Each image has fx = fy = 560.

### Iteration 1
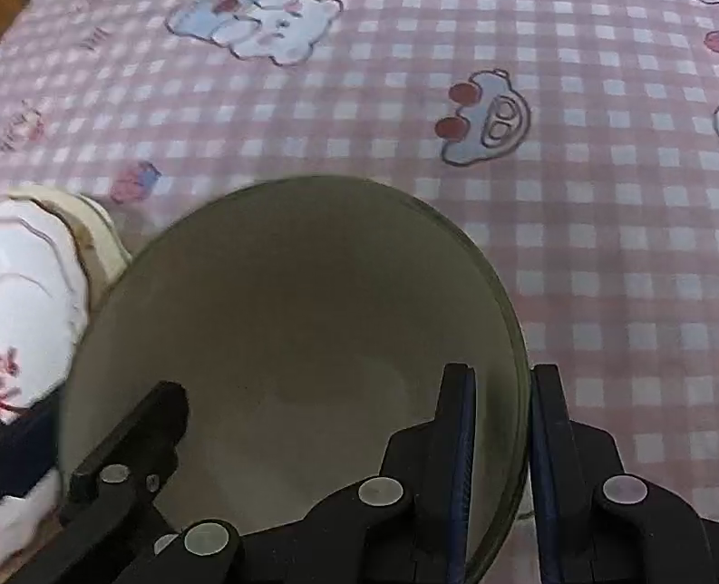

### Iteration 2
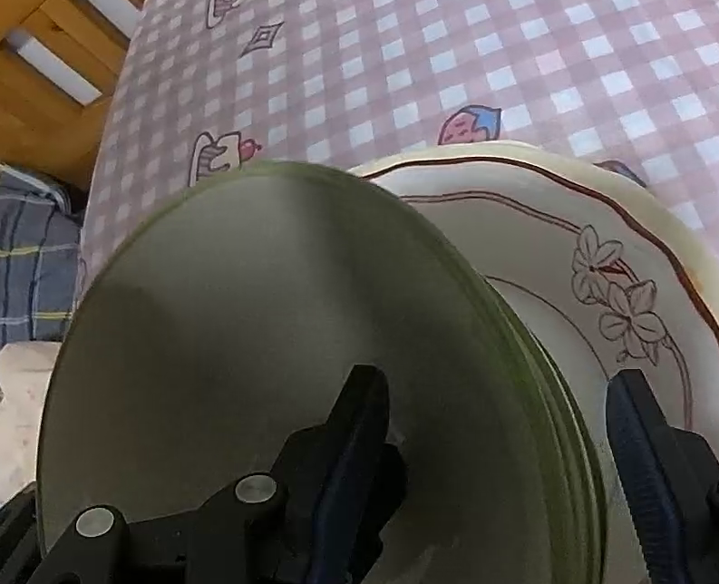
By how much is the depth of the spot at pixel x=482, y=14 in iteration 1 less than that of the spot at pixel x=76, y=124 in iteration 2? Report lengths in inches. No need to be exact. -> 20 inches
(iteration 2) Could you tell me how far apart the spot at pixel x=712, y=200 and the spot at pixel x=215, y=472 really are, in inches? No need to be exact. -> 8 inches
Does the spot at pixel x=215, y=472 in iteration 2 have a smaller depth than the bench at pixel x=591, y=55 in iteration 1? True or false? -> True
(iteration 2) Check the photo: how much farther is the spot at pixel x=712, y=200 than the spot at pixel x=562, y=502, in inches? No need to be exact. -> 5 inches
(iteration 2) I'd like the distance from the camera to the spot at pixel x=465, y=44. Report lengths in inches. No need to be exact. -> 10 inches
